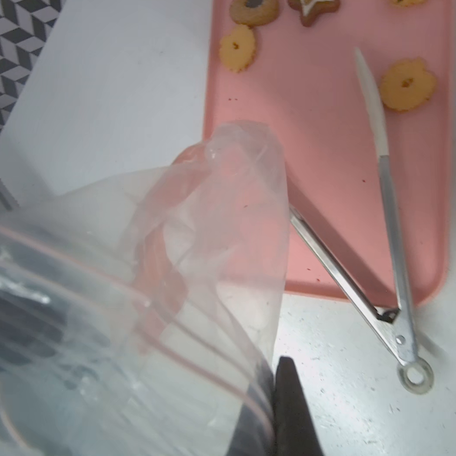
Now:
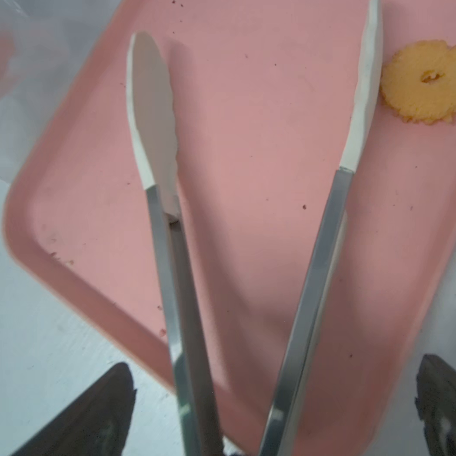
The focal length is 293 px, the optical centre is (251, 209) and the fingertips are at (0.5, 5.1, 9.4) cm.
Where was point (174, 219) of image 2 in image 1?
[300, 219]
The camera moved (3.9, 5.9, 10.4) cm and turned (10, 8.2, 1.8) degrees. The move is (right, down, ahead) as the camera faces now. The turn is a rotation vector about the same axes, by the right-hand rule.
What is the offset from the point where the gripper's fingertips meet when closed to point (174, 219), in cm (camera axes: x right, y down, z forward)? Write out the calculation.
In image 1: (300, 219)
Lens distortion: small
With the camera's turn undone = (300, 219) rotated by (-10, -8.2, -1.8) degrees = (259, 270)
Disparity in x = 259 − 174 = 85 px
Pixels from centre = 259 − 251 = 8 px
Depth = (focal length × move right − pixels from centre × move ahead) / disparity = (293 × 3.9 − 8 × 10.4) / 85 = (1142.7 − 83.2) / 85 = 1059.5 / 85 = 12.5 cm
Right of the camera = (x − centre x) × depth / focal length = (174 − 251) × 12.5 / 293 = -3.3 cm
Down from the camera = (y − centre y) × depth / focal length = (219 − 209) × 12.5 / 293 = 0.4 cm
From the fingertips = (right, down, depth) − fingertips = (-3.3, 0.4, 12.5) − (0.5, 5.1, 9.4) = (-3.8, -4.7, 3.1) cm
Between the fingers? no
